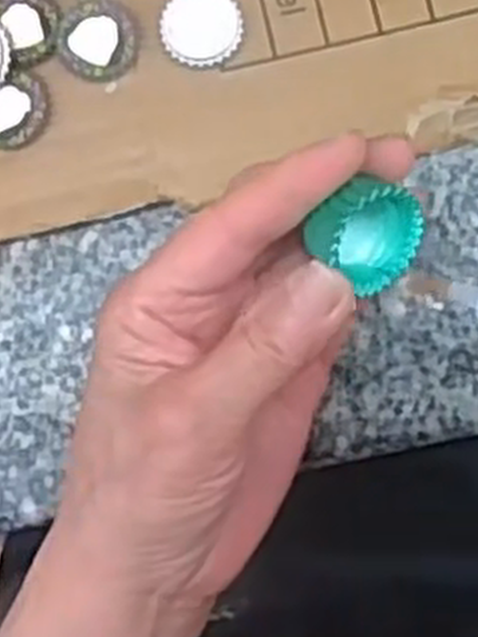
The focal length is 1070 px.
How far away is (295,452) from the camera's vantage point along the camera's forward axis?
0.32 m

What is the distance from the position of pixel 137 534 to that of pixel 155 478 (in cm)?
1.9

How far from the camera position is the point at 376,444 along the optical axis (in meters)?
0.36

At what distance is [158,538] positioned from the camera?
290 millimetres

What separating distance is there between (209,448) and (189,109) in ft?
0.44

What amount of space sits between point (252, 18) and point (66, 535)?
0.18 metres

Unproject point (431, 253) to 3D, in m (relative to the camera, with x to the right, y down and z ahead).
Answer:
(0.066, -0.022, 0.362)

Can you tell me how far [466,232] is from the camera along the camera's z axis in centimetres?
36.1

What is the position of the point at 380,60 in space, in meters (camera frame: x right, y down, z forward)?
(0.049, -0.088, 0.359)

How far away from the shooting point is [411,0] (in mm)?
358

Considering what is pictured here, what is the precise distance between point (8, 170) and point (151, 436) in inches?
5.27

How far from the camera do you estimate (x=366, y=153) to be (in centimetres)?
27.6

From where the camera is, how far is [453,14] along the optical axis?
357mm

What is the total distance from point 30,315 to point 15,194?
0.140ft

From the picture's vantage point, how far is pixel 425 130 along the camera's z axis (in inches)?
14.03

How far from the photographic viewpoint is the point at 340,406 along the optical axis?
36.3 centimetres

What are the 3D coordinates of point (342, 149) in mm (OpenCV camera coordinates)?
(26, -44, 271)

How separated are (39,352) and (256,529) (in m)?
0.11
